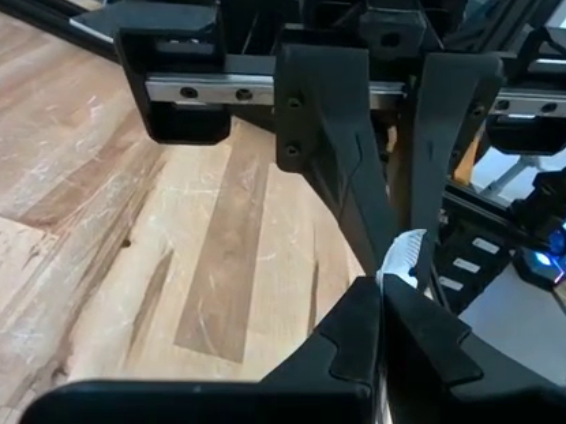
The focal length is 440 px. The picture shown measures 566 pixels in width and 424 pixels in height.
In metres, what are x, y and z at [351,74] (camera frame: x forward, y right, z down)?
(0.141, 0.022, -0.044)

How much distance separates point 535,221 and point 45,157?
2.068 ft

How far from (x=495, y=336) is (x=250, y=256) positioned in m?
1.851

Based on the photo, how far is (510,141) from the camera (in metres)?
0.187

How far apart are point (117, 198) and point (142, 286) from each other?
0.091 meters

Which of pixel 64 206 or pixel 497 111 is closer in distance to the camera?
pixel 497 111

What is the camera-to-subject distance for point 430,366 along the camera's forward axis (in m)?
0.061

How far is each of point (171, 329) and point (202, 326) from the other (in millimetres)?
20

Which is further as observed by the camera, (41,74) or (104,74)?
(104,74)

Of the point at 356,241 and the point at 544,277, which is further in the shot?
the point at 544,277

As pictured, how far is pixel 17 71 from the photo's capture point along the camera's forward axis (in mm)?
429

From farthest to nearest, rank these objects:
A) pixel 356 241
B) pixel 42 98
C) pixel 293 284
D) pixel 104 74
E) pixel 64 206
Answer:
pixel 104 74
pixel 42 98
pixel 293 284
pixel 64 206
pixel 356 241

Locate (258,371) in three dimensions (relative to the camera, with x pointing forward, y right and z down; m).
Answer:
(0.275, -0.015, 0.099)

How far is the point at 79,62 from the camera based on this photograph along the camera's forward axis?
1.623 feet

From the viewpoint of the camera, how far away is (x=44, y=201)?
1.034 feet

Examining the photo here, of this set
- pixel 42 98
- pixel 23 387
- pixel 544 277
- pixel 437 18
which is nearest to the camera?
pixel 437 18

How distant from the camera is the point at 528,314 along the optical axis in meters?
2.153

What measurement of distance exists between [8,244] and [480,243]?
1.917 ft

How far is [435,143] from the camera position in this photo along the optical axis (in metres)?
0.139

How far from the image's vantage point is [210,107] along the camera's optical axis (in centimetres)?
18.0

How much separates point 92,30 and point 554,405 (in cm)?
58.5

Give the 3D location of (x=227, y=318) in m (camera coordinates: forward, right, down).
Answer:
(0.300, -0.037, 0.071)

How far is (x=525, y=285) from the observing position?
241.2 centimetres
